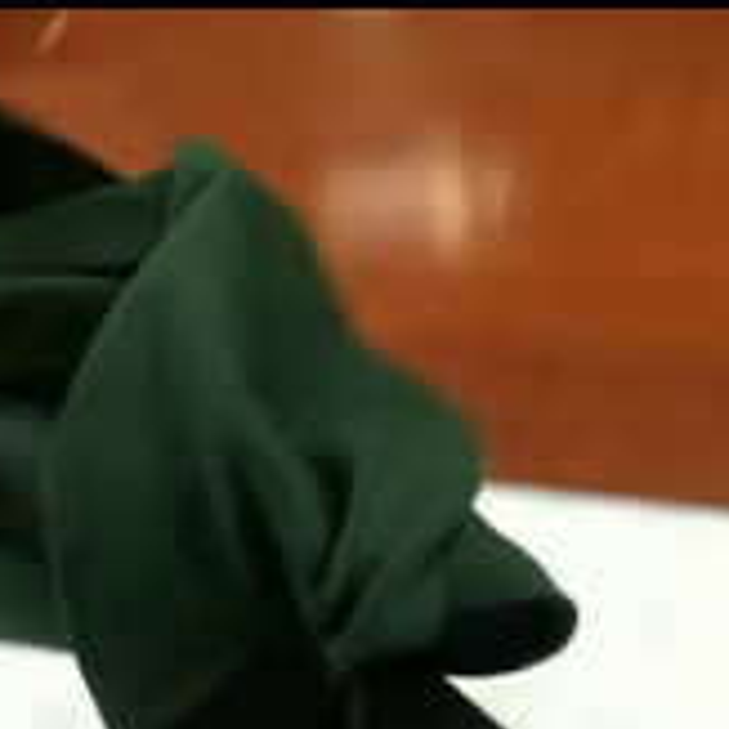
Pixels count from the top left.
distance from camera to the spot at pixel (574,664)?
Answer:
0.641 metres
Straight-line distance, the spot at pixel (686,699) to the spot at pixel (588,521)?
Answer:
0.132 metres
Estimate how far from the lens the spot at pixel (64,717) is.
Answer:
0.694 metres
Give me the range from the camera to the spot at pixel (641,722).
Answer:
0.612 metres
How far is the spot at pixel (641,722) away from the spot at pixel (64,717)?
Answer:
0.387 metres
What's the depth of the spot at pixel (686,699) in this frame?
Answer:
0.614 metres
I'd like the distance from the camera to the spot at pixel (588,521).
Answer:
0.693 metres
